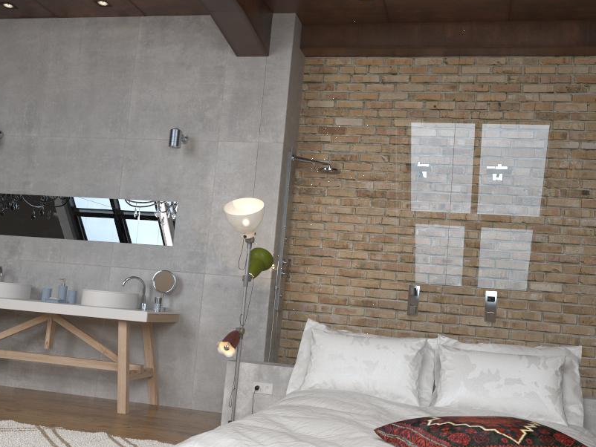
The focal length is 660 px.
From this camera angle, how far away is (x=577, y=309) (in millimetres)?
4144

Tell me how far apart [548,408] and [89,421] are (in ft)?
9.83

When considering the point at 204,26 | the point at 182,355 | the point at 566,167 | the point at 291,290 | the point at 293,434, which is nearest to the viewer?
the point at 293,434

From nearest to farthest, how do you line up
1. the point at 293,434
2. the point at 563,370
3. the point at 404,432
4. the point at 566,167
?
1. the point at 404,432
2. the point at 293,434
3. the point at 563,370
4. the point at 566,167

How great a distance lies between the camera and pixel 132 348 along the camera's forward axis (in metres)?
5.56

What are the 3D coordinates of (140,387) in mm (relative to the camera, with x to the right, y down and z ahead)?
(-1307, 1364, 5496)

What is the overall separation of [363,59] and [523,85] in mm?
1133

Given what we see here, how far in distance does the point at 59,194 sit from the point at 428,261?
3.40 meters

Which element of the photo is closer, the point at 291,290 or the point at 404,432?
the point at 404,432

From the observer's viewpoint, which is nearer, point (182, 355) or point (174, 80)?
point (182, 355)

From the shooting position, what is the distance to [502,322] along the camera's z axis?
13.9 feet

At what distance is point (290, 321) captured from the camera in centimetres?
461

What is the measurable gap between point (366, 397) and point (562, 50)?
2.67 metres

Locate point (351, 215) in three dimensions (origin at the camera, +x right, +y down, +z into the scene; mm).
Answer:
(378, -54, 4605)

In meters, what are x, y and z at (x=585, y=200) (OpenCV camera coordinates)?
(1.87, -0.15, 4.23)

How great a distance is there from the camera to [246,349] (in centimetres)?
466

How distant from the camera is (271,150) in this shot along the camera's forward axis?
4822mm

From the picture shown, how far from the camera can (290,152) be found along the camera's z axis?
4.78 meters

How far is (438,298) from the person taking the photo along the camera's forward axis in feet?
14.3

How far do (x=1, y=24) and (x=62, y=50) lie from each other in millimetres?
732

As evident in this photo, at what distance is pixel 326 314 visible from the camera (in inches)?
179

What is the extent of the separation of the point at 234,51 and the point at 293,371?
2857mm

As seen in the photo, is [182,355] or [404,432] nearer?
[404,432]
